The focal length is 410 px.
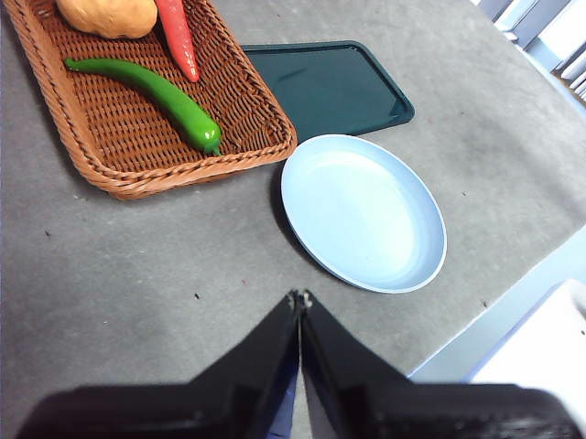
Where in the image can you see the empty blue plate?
(362,210)

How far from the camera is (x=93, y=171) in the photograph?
0.966 ft

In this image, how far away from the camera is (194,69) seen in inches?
17.48

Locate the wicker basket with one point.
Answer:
(133,168)

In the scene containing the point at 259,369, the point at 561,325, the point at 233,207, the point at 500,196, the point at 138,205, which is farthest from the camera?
the point at 500,196

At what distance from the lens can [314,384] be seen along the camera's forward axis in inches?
3.84

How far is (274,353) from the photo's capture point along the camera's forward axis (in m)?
0.089

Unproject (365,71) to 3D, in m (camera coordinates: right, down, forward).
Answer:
(0.098, -0.222, 0.621)

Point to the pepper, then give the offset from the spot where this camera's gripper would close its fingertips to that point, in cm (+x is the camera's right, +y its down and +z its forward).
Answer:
[157, 89], offset (-13.4, -15.0, 25.9)

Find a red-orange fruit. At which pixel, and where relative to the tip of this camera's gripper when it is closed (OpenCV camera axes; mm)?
(179,37), offset (-127, -218, 305)

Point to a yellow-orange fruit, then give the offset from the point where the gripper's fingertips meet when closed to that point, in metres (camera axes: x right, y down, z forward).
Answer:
(108, 14), offset (-0.184, -0.225, 0.268)

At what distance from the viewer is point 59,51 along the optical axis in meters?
0.403

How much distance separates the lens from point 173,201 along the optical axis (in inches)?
14.97

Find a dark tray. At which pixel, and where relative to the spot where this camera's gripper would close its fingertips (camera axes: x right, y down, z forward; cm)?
(330,87), offset (4.1, -20.8, 43.2)

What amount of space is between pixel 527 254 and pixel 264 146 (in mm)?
382

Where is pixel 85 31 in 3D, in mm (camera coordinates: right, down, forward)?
(-214, -189, 417)

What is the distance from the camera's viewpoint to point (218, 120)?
440mm

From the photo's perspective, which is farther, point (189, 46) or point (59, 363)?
point (189, 46)

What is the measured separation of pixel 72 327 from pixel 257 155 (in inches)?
7.64

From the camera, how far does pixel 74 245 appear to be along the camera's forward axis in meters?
0.325

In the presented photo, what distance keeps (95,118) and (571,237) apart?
2.107 ft

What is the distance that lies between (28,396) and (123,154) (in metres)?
0.203

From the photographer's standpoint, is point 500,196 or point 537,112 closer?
point 500,196
